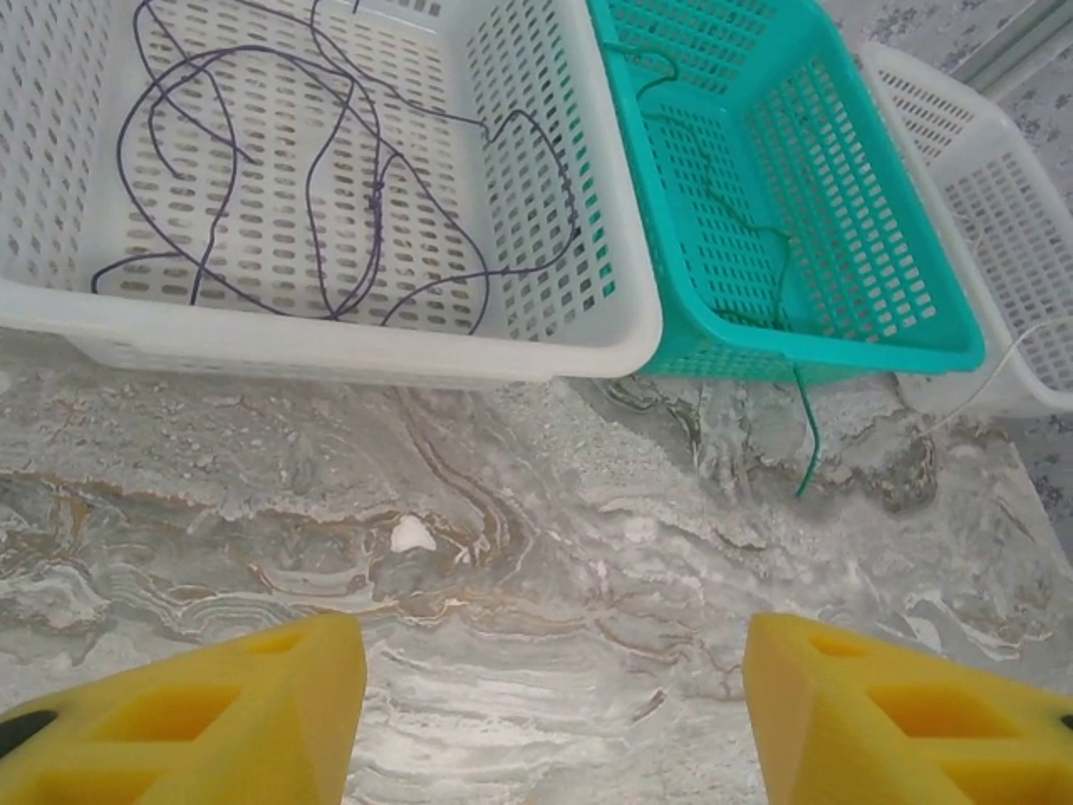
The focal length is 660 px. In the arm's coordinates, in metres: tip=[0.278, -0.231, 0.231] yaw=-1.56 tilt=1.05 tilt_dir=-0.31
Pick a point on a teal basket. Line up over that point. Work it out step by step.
Teal basket: at (805, 344)
Spot straight below the gripper: (299, 730)
Gap right in the picture ≈ 0.203 m
Gap up in the picture ≈ 0.180 m
Picture right, in the arm's axes = (cos(yaw), sin(yaw)) = (cos(-1.56), sin(-1.56)) = (0.011, -1.000)
Picture up, in the arm's axes = (-sin(yaw), cos(yaw)) = (1.000, 0.011)
Move = gap right × picture right + gap up × picture up = 0.203 × (0.011, -1.000) + 0.180 × (1.000, 0.011) = (0.182, -0.201) m
New position = tip + move = (0.278, -0.231) + (0.182, -0.201) = (0.460, -0.432) m
Distance to move = √(0.182² + (-0.201)²) = 0.271 m
Lined up before moving (within 0.02 m)? 0.271 ≥ 0.02, so no
